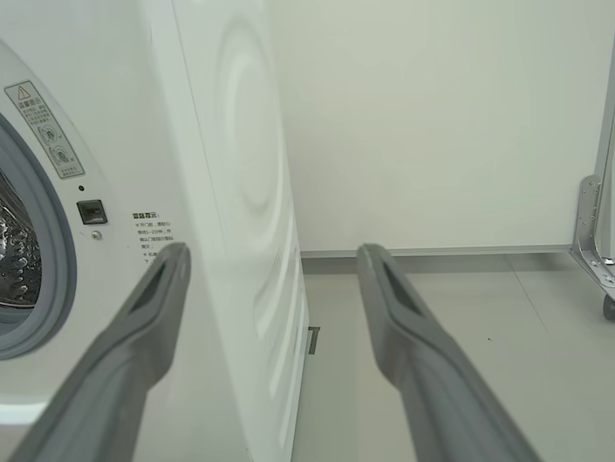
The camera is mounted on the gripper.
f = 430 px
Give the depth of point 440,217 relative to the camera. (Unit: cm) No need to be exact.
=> 98
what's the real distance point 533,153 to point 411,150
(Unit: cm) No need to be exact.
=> 23
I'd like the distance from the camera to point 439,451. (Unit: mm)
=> 65
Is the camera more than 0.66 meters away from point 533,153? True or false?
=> true
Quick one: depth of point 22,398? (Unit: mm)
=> 445
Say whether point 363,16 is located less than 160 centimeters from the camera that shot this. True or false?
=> true
